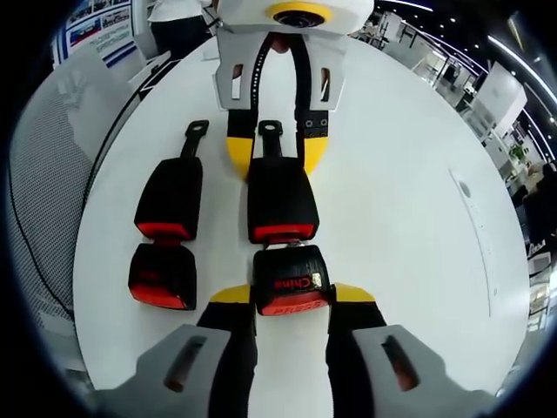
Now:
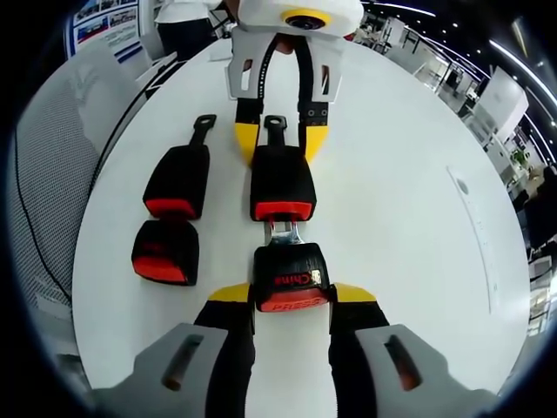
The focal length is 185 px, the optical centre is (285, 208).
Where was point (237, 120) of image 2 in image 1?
[229, 134]
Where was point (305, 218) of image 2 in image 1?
[307, 237]
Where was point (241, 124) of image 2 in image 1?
[234, 139]
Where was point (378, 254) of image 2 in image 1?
[380, 269]
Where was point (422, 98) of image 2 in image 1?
[421, 95]
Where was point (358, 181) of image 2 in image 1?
[360, 190]
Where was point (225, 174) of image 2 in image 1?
[220, 188]
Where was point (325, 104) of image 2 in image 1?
[325, 112]
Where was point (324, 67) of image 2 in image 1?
[324, 70]
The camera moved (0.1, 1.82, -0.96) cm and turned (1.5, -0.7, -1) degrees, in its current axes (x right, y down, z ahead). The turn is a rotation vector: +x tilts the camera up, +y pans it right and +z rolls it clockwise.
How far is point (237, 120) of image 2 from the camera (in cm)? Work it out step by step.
Same point in image 1: (229, 134)
Lens distortion: too large to triangulate
Estimated depth: about 14.4 cm
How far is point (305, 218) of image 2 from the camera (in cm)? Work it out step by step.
Same point in image 1: (307, 237)
Lens distortion: small
With the camera's turn undone = (307, 237) rotated by (-1.5, 0.7, 1) degrees = (309, 242)
Disparity in y = 242 - 218 = 24 px
Pixels from centre = 242 - 208 = 34 px
Depth = (focal length * move down - pixels from centre * move ahead) / disparity = (185 * 1.82 - 34 * (-0.96)) / 24 = (336.7 - (-32.64)) / 24 = 369.34 / 24 = 15.4 cm
